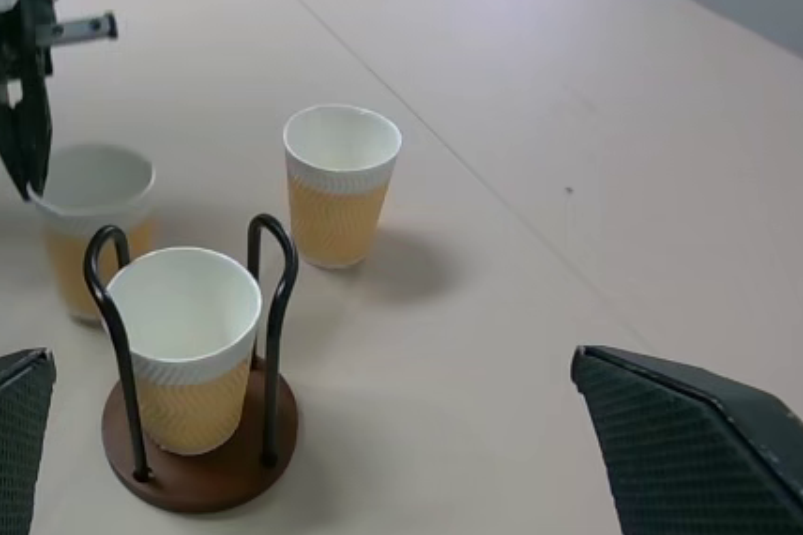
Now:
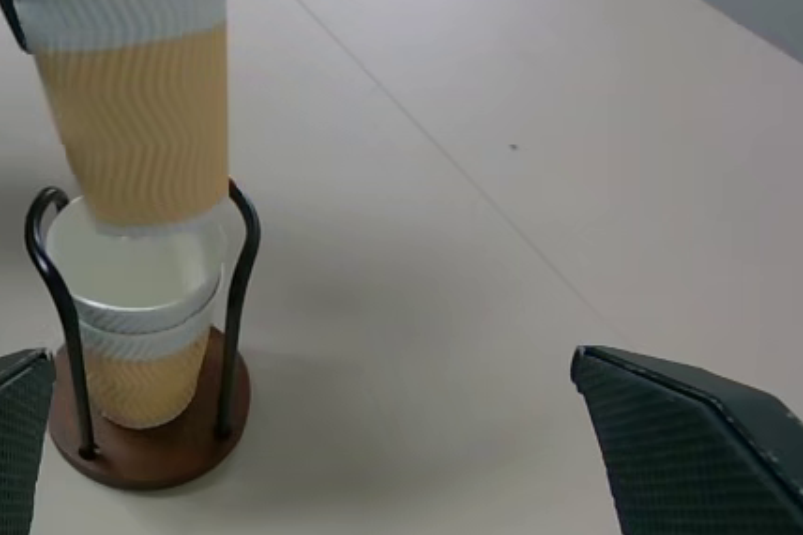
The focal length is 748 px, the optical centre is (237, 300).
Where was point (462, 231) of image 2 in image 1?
[514, 273]
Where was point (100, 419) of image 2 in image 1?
[153, 445]
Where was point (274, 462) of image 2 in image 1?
[319, 490]
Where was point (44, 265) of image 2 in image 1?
[99, 295]
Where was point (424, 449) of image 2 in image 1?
[470, 482]
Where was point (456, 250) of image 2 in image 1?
[508, 291]
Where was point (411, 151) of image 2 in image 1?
[465, 196]
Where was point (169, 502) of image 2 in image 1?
[216, 524]
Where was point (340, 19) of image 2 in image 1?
[398, 74]
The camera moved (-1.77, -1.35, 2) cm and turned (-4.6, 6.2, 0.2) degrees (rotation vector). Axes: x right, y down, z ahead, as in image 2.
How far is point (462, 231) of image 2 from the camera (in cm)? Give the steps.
Match in image 1: (514, 273)
Lens distortion: small
With the camera's turn undone = (514, 273) rotated by (4.6, -6.2, -0.2) degrees = (426, 214)
Parallax in x = 426 − 462 = -36 px
Pixels from centre = 426 − 237 = 189 px
Depth = (focal length × move right − pixels from centre × move ahead) ÷ parallax = (748 × (-1.77) − 189 × 2) ÷ (-36) = (-1323.96 − 378) ÷ (-36) = -1701.96 ÷ (-36) = 47.3 cm
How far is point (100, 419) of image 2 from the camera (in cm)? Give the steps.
Match in image 1: (153, 445)
Lens distortion: small
With the camera's turn undone = (153, 445) rotated by (4.6, -6.2, -0.2) degrees = (72, 386)
Parallax in y = 386 − 419 = -33 px
Pixels from centre = 386 − 300 = 86 px
Depth = (focal length × move down − pixels from centre × move ahead) ÷ parallax = (748 × (-1.35) − 86 × 2) ÷ (-33) = (-1009.8 − 172) ÷ (-33) = -1181.8 ÷ (-33) = 35.8 cm
